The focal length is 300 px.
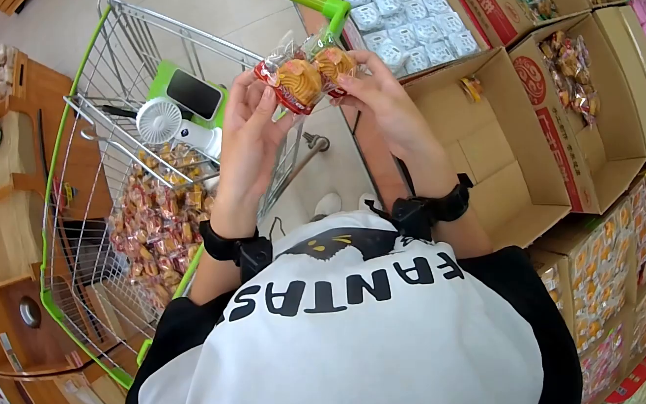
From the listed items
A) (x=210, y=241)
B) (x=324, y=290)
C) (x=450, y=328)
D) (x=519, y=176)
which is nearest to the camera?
(x=450, y=328)

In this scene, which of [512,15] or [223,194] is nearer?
[223,194]

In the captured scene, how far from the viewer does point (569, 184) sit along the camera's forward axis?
1.573ft

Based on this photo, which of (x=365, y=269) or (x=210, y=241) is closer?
(x=365, y=269)

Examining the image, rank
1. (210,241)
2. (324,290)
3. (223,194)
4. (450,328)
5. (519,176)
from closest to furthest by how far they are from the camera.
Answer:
(450,328) < (324,290) < (223,194) < (210,241) < (519,176)

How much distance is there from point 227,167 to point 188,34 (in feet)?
1.266

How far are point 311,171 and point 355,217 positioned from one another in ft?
2.994

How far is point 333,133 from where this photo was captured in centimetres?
129.0

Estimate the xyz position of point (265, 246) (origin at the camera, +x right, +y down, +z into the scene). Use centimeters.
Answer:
(-5.9, 4.7, 30.6)

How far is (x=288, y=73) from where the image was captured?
10.08 inches

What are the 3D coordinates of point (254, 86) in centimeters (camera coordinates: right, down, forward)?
(-7.4, -12.1, 29.9)

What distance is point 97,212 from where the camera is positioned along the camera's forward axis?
123.0cm

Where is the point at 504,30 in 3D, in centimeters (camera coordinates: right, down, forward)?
(39.5, -34.6, 48.0)

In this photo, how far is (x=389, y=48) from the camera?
0.546 metres

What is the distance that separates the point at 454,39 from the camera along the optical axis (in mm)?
542

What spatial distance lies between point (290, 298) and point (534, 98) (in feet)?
1.932

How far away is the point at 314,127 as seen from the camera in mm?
1294

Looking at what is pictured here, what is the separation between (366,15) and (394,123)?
1.380ft

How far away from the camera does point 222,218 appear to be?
29.8 centimetres

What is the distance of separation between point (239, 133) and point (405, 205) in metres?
0.187

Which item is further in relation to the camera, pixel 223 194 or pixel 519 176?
pixel 519 176

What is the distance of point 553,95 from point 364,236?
1.489ft

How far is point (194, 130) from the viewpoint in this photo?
1.789 ft
